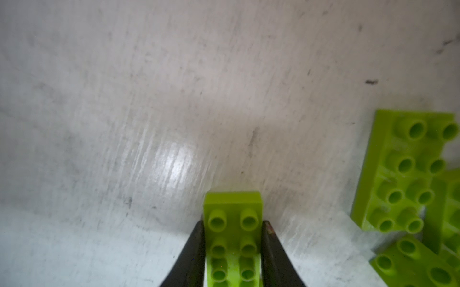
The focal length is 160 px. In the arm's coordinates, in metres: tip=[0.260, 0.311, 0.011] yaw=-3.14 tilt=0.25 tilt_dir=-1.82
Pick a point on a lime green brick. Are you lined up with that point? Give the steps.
Lime green brick: at (233, 206)
Where the gripper would land: (235, 232)
Offset right in the image ≈ -0.002 m
Offset up in the image ≈ 0.019 m
Image right, in the arm's axes = (cos(yaw), sin(yaw)) = (cos(-3.14), sin(-3.14)) = (-1.000, -0.002)
Image up, in the arm's axes = (-sin(yaw), cos(yaw)) = (0.002, -1.000)
Move = offset right · image right + offset up · image up = -0.002 · (-1.000, -0.002) + 0.019 · (0.002, -1.000) = (0.002, -0.019) m
New position = tip + move = (0.260, 0.311) + (0.002, -0.019) = (0.262, 0.292) m
Length of the move = √(0.002² + (-0.019)²) = 0.019 m
Lined up (within 0.02 m)? 0.019 < 0.02, so yes
